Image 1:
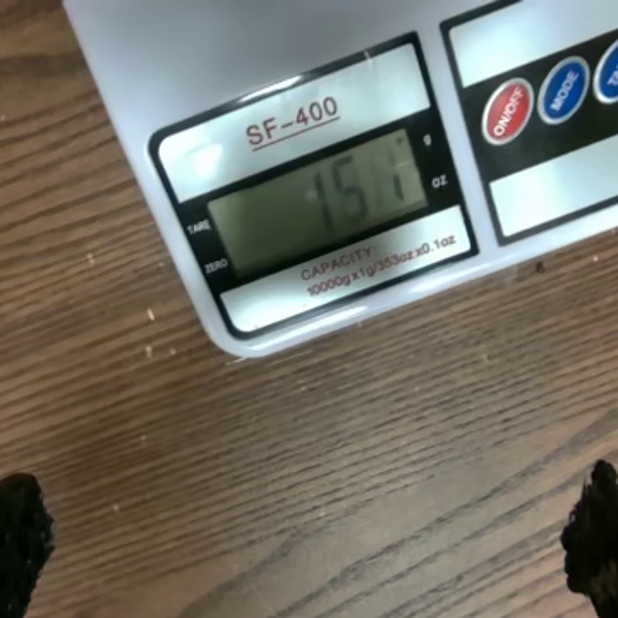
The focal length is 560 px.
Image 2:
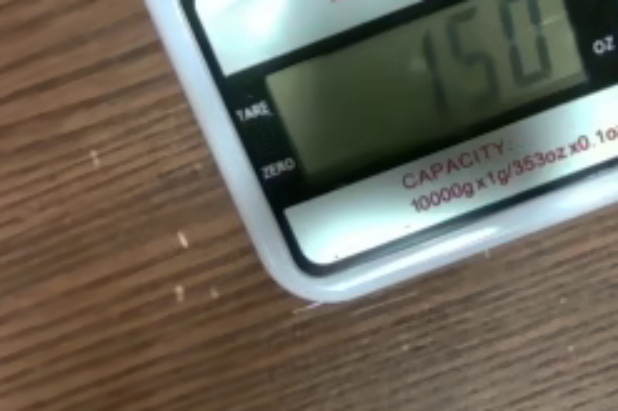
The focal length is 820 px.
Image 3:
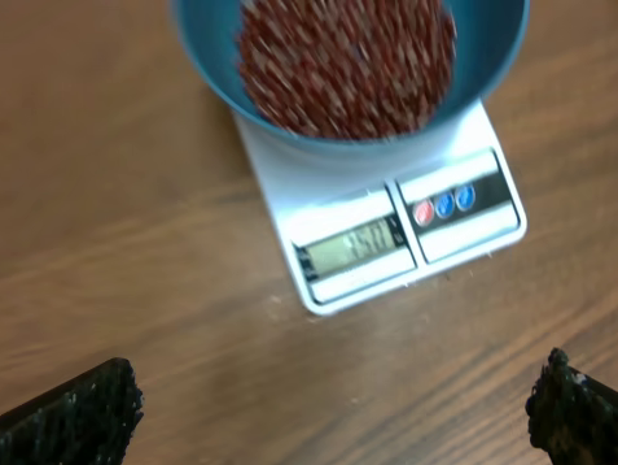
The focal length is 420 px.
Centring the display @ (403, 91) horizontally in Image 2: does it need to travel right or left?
left

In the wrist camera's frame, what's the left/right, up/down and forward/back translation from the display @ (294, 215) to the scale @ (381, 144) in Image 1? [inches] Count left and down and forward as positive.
[-0.8, -0.7, -0.1]

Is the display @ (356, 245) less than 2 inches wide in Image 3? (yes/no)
Yes

